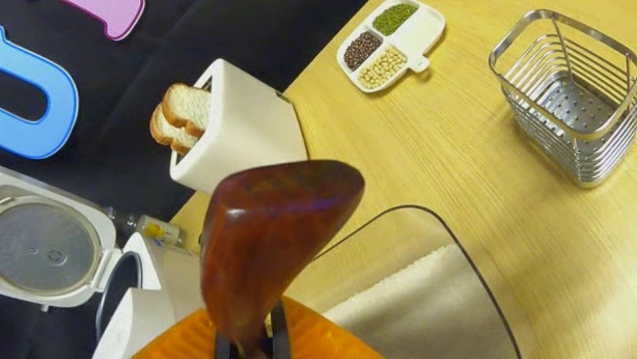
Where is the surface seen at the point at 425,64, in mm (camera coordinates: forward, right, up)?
(359, 133, 147)

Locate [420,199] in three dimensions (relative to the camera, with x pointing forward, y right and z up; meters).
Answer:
(0.329, 0.105, -0.024)

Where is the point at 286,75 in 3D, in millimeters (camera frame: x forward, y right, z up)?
(676, -62, 250)

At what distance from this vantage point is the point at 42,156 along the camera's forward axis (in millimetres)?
573

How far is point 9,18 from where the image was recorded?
36.5 centimetres

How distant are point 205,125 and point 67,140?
457mm

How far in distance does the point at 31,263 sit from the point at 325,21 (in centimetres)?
74.6

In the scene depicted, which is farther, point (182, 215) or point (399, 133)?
point (182, 215)

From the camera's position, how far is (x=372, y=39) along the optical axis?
461 mm

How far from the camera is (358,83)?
447 millimetres

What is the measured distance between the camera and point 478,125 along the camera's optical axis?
308 millimetres

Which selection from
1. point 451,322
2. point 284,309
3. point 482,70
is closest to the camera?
point 284,309

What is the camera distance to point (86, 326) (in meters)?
0.82

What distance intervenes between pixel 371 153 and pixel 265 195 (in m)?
0.33

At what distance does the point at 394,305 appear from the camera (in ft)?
0.94

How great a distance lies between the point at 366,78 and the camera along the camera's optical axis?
0.44 m

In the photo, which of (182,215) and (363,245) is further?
(182,215)

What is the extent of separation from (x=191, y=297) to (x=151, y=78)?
1.667ft

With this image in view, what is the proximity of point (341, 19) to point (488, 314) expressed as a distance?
64.4 centimetres

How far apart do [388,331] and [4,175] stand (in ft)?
1.66

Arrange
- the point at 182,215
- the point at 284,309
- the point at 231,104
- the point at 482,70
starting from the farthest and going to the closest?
the point at 182,215 → the point at 231,104 → the point at 482,70 → the point at 284,309

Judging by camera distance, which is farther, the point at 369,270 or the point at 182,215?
the point at 182,215

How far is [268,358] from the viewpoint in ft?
0.36
